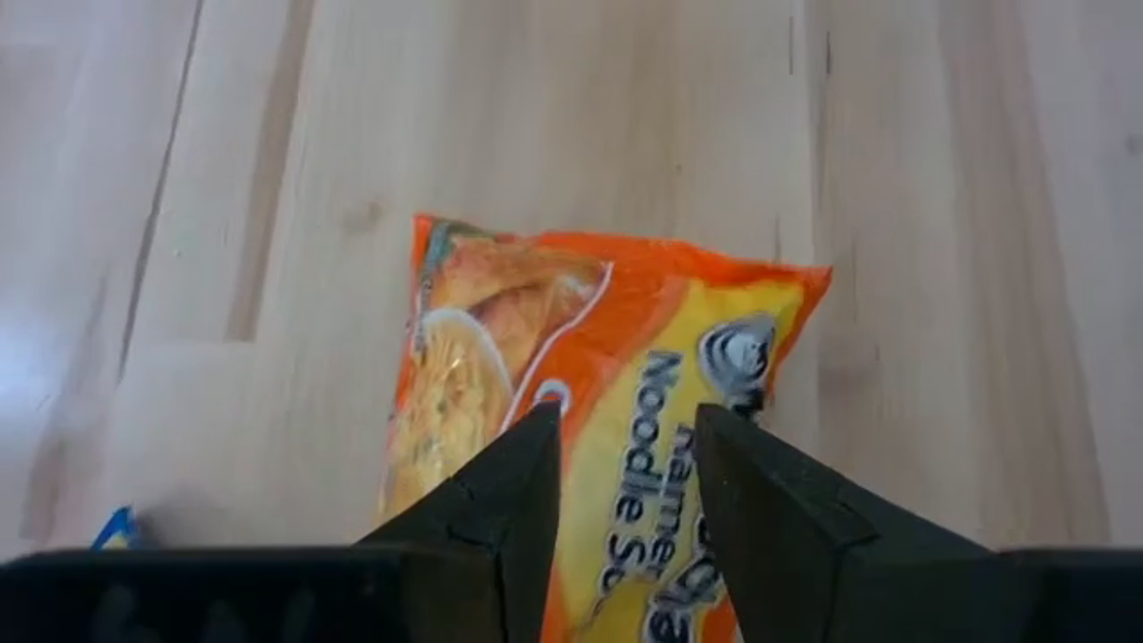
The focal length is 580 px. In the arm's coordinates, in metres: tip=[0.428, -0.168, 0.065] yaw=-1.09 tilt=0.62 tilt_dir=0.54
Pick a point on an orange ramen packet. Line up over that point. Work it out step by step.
Orange ramen packet: at (599, 386)
Spot straight below the gripper: (625, 437)
Error right in the picture ≈ -0.006 m
Error up in the picture ≈ 0.011 m
Picture right, in the arm's axes = (cos(yaw), sin(yaw)) = (cos(-1.09), sin(-1.09)) = (0.462, -0.887)
Picture up, in the arm's axes = (-sin(yaw), cos(yaw)) = (0.887, 0.462)
Move = error right × picture right + error up × picture up = -0.006 × (0.462, -0.887) + 0.011 × (0.887, 0.462) = (0.007, 0.010) m
Goal = tip + move = (0.428, -0.168) + (0.007, 0.010) = (0.435, -0.158) m
Length of the move = √(0.007² + 0.010²) = 0.012 m
Already lined up (within 0.02 m)? 0.012 < 0.02, so yes
